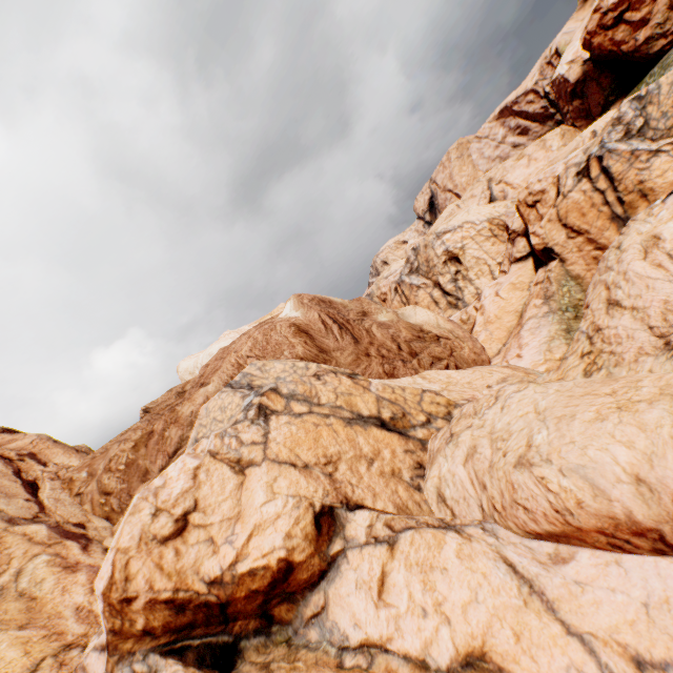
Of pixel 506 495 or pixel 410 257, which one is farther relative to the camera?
pixel 410 257

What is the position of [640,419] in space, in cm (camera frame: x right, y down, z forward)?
(451, 122, 498)

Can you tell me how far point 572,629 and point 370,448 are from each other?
17.2 feet

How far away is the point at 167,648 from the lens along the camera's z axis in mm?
6254

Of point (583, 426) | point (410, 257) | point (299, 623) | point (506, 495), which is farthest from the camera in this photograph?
point (410, 257)

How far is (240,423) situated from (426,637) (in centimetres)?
626

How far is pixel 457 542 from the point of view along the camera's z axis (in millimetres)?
6082

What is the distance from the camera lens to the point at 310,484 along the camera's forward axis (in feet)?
25.3

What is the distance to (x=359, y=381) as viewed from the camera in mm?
11727

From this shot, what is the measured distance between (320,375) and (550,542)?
7457 millimetres

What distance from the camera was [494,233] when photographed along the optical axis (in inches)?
1496

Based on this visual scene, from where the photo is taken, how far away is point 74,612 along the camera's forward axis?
8414mm

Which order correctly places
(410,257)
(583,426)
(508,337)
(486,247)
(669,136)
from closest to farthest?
(583,426) → (669,136) → (508,337) → (486,247) → (410,257)

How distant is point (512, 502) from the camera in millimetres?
6137

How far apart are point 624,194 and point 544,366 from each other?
403 inches

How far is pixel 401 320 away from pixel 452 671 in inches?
697

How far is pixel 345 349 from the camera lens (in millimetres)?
16594

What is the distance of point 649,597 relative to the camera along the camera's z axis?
4527 mm

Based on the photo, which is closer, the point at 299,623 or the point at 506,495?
the point at 506,495

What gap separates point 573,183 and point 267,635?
2659 cm

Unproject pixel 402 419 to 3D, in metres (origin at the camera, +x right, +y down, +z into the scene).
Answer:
(2.07, 2.60, 10.62)

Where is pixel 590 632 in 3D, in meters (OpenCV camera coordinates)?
(3.47, 4.05, 4.60)

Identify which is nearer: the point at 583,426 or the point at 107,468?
the point at 583,426
